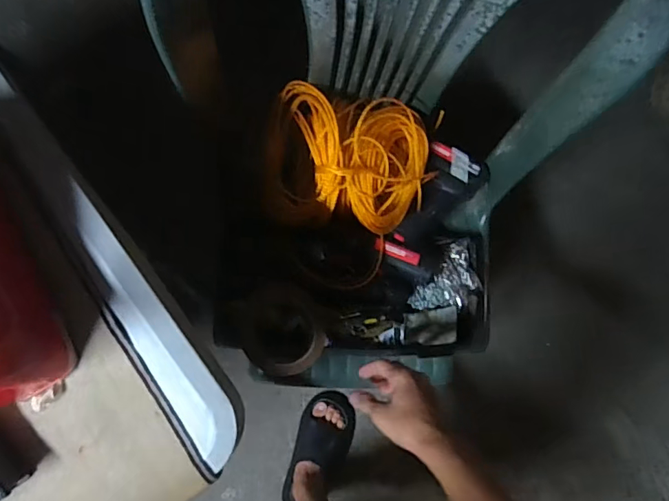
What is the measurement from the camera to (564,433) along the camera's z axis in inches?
47.27

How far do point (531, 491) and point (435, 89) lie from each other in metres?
1.01

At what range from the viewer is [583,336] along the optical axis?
3.968 ft

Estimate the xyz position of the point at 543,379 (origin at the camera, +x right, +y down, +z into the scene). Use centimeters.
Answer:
(51.8, 32.0, 120.5)

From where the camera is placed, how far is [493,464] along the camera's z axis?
3.853ft

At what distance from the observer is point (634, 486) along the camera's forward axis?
1198mm

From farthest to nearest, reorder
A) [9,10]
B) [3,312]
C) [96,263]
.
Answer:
[9,10] > [96,263] > [3,312]

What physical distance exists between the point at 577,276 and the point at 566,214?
0.16 metres

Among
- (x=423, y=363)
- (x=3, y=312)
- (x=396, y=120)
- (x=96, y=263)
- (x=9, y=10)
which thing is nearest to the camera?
(x=3, y=312)

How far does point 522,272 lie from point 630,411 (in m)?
0.44

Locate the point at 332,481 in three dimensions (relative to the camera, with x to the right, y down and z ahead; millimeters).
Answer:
(-4, 509, 1071)

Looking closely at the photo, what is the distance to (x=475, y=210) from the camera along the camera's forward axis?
75.7 cm

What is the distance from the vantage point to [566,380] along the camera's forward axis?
1.21m

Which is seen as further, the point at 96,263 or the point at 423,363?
the point at 423,363

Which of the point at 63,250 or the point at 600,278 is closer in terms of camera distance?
the point at 63,250

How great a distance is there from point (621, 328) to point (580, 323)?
10.8 cm

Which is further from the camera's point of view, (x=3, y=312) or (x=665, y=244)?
(x=665, y=244)

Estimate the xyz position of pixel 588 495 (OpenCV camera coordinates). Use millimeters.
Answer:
(623, 601, 1190)

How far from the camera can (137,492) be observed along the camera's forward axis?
356 mm

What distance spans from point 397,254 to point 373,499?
2.430 feet

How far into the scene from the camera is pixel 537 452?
3.901ft

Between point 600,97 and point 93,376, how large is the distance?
528 mm

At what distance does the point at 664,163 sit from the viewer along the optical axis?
3.769 ft
